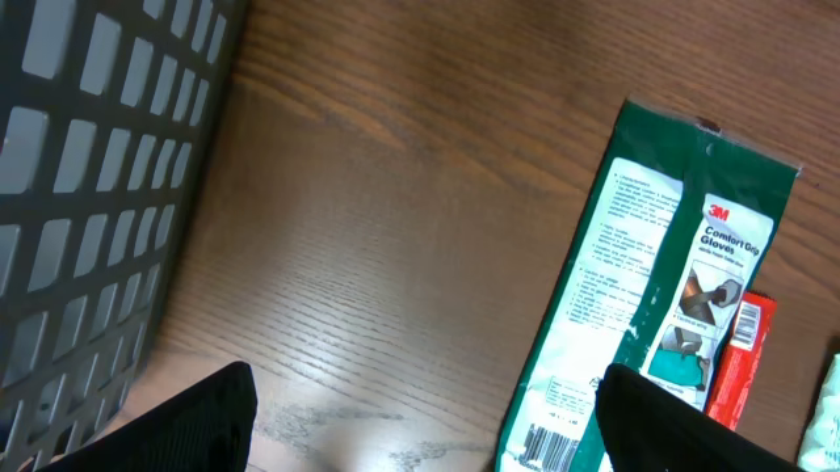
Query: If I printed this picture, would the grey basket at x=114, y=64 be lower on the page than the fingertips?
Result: No.
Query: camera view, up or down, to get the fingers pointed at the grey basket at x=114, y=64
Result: Shift up, then it points at the grey basket at x=114, y=64.
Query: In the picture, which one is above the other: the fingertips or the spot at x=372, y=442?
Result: In the picture, the fingertips are above the spot at x=372, y=442.
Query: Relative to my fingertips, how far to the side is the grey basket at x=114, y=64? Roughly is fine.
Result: Probably 11 centimetres to the left.
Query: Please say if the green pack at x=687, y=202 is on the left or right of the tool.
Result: I'm going with right.
